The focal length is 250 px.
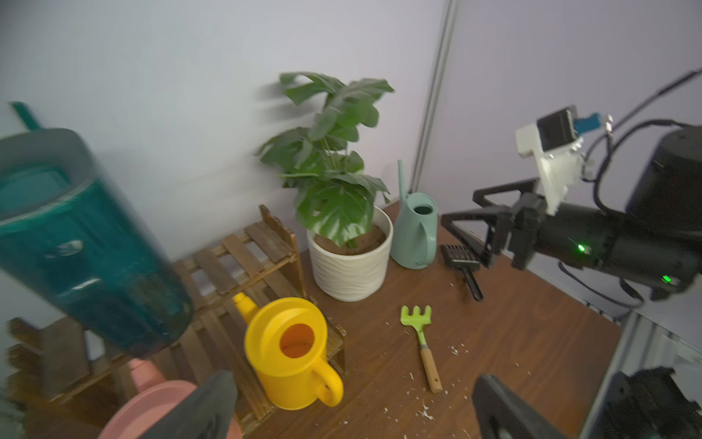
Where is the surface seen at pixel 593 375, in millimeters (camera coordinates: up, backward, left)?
(-277, -521, -516)

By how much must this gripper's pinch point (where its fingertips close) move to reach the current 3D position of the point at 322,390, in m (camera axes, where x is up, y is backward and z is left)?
(-0.138, -0.227, 0.037)

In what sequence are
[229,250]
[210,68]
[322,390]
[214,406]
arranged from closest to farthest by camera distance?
[214,406] → [322,390] → [229,250] → [210,68]

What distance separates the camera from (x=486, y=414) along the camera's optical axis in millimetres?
83

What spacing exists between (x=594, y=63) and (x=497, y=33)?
0.769ft

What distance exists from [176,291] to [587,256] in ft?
1.406

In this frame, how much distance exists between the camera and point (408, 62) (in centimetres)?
70.0

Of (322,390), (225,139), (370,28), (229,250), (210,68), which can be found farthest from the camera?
(370,28)

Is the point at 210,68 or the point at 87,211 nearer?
the point at 87,211

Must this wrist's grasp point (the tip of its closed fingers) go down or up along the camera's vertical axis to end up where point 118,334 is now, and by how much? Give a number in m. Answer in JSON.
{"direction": "down", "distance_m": 0.036}

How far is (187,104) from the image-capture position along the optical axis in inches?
16.53

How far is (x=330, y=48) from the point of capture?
1.726 feet

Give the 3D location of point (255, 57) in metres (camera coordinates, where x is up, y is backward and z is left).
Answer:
(0.302, -0.447, 0.174)

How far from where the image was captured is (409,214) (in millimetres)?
640

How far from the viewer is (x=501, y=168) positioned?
764mm

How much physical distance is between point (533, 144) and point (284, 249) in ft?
1.101

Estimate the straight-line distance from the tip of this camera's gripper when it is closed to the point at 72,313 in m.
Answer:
0.251

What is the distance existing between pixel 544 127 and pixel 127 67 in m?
0.545

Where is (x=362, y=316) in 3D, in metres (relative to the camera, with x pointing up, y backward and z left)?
(-0.194, -0.631, -0.031)

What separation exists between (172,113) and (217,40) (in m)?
0.136

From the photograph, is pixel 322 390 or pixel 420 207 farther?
pixel 420 207

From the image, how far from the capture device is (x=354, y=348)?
573 mm

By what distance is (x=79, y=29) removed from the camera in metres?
0.312

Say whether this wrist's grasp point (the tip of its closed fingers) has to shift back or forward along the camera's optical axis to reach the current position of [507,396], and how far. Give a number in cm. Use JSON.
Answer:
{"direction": "back", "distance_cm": 1.9}

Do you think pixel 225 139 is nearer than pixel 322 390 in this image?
No

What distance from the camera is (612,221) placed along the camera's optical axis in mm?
243

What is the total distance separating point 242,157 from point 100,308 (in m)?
0.373
